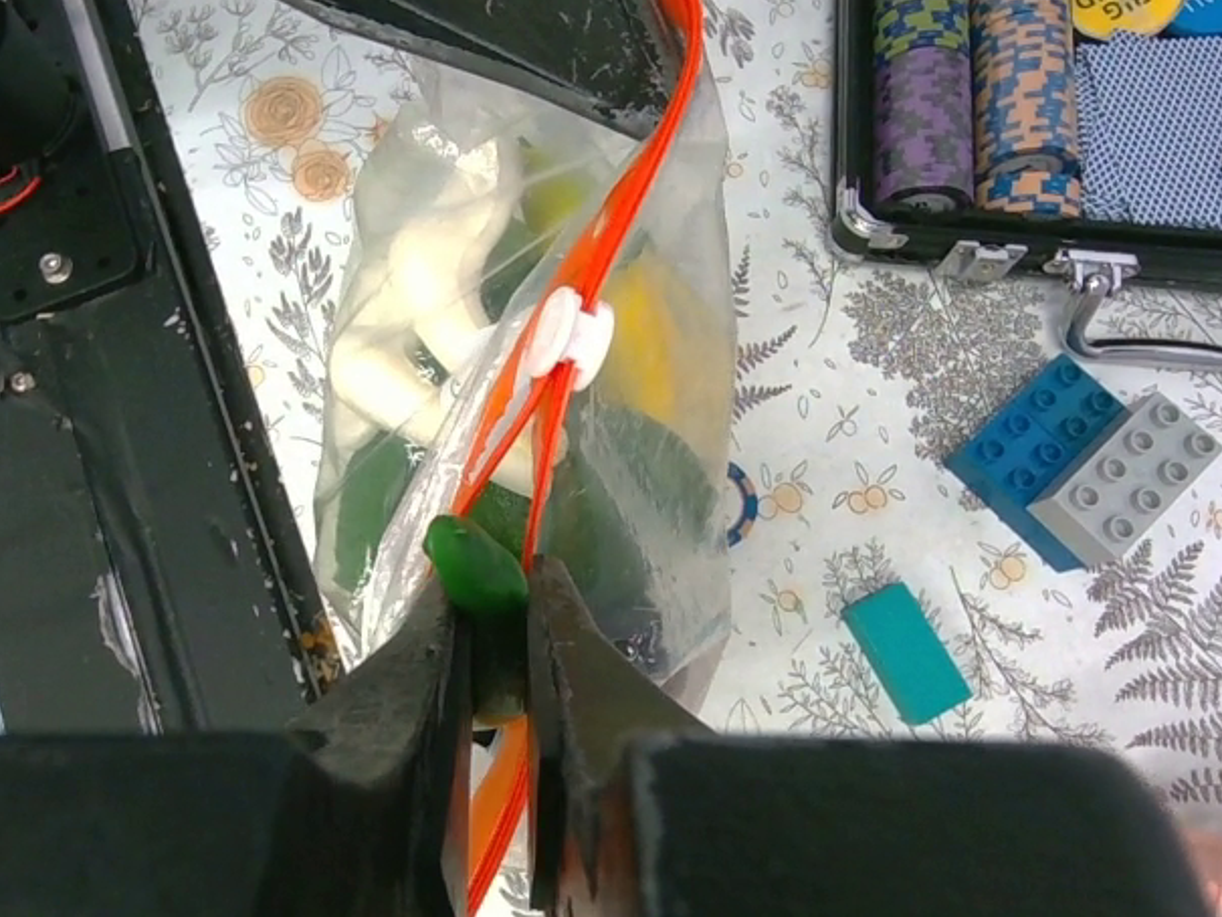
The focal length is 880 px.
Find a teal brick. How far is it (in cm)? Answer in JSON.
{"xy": [903, 649], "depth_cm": 33.7}
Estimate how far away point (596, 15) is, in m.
0.159
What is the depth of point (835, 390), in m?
0.377
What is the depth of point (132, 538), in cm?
36.9
